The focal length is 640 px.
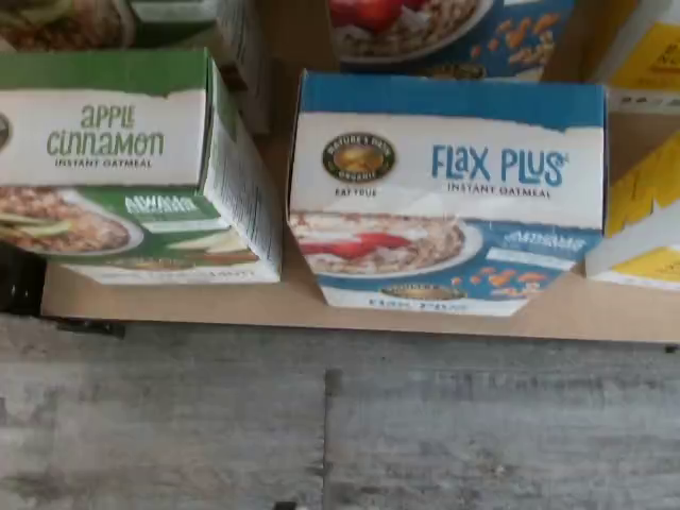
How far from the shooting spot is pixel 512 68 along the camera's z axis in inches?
15.13

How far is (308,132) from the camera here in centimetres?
26.0

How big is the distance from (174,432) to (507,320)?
28.1 cm

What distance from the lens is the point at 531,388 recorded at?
50.8 centimetres

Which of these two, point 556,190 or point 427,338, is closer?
point 556,190

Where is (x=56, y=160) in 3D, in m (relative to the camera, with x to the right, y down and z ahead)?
(-0.119, -0.043, 0.263)

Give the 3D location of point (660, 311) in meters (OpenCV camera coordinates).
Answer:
(0.212, 0.031, 0.439)

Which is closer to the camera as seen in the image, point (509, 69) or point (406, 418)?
point (509, 69)

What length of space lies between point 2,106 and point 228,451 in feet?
1.086

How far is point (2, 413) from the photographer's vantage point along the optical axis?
1.759ft

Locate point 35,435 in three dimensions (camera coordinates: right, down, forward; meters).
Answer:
(-0.258, 0.139, 0.531)

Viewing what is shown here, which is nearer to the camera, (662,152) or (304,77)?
(304,77)

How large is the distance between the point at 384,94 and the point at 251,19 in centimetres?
18.2

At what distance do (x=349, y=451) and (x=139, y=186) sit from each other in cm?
31.9

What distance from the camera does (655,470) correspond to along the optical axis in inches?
19.34

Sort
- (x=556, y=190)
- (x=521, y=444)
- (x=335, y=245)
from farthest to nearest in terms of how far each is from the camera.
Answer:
(x=521, y=444) > (x=335, y=245) > (x=556, y=190)

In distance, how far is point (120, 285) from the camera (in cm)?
46.1

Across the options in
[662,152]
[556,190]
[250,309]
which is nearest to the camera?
[556,190]

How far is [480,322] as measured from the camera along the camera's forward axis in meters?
0.442

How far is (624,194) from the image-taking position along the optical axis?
0.378m

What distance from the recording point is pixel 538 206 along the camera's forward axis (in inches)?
9.68

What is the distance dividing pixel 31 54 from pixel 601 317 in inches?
14.67

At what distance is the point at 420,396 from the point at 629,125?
0.255 metres
